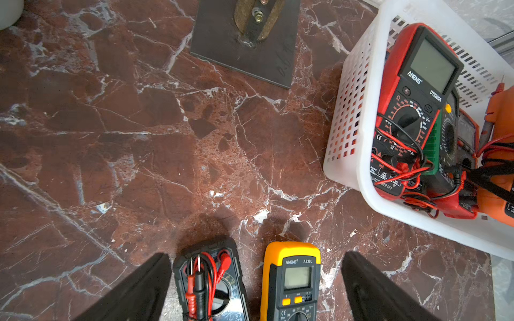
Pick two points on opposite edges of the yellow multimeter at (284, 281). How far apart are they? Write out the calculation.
Real size ≈ 7.1 cm
Edges: (262, 280), (319, 283)
Apparent size = √((319 − 262)² + (283 − 280)²) = 57 px
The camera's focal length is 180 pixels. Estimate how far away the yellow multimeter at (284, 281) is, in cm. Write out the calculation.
Distance = focal length × real size ÷ apparent size = 180 × 7.1 ÷ 57 = 22.4 cm
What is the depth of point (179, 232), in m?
0.204
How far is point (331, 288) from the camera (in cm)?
26.3
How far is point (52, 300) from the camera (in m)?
0.165
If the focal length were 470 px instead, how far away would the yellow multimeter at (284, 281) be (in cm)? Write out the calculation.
Distance = focal length × real size ÷ apparent size = 470 × 7.1 ÷ 57 = 58.5 cm
